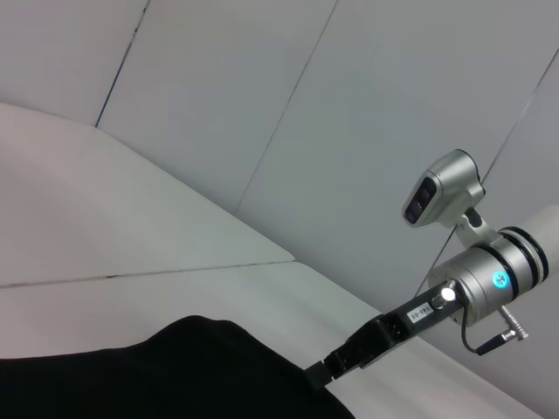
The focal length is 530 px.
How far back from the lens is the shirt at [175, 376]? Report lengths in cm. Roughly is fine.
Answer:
41 cm
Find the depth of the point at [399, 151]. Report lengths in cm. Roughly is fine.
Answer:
89 cm
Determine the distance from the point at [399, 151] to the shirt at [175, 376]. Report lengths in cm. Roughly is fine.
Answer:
60 cm
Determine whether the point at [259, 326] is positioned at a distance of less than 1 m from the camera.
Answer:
Yes
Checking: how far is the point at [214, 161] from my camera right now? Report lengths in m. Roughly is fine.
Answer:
1.02 m
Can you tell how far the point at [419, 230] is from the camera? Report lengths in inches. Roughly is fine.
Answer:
35 in
